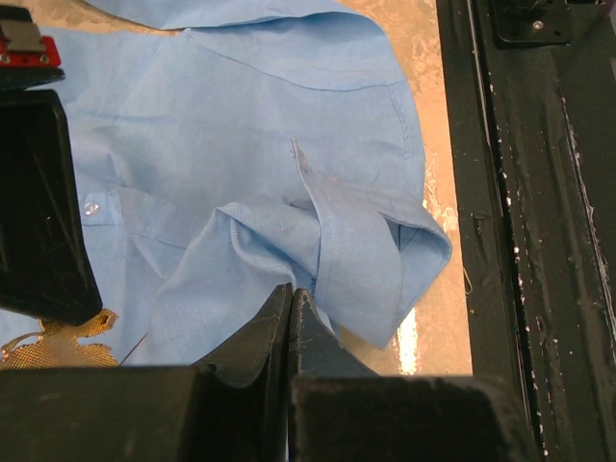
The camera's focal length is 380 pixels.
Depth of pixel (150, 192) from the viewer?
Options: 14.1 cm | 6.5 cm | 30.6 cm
30.6 cm
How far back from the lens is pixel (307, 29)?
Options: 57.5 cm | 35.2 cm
35.2 cm
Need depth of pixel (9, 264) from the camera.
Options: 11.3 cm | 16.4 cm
11.3 cm
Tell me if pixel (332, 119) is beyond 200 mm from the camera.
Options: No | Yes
Yes
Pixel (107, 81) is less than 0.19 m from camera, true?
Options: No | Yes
No
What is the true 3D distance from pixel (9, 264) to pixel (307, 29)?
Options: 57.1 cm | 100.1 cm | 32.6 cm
32.6 cm
